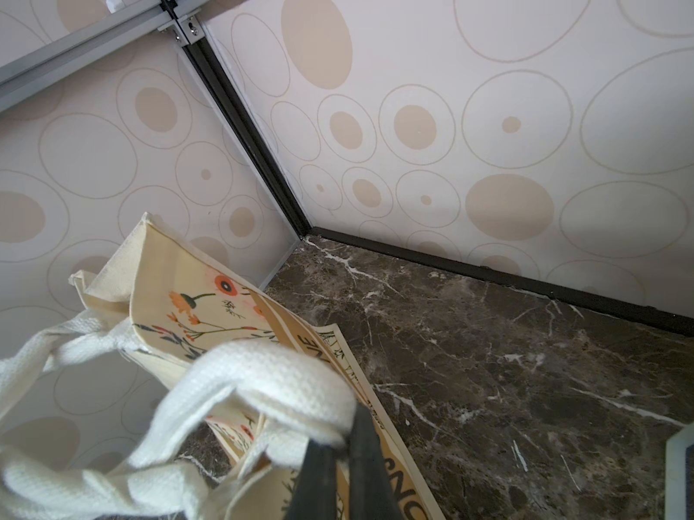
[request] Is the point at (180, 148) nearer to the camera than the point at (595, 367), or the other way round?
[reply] point at (595, 367)
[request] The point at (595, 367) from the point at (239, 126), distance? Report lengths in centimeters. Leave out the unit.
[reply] 61.3
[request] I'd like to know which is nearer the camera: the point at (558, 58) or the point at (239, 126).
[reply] point at (558, 58)
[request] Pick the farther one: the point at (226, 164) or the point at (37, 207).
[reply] point at (226, 164)
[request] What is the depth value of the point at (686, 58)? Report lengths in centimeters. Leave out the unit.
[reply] 21.3
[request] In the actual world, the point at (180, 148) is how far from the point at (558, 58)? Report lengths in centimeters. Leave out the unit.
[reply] 51.1
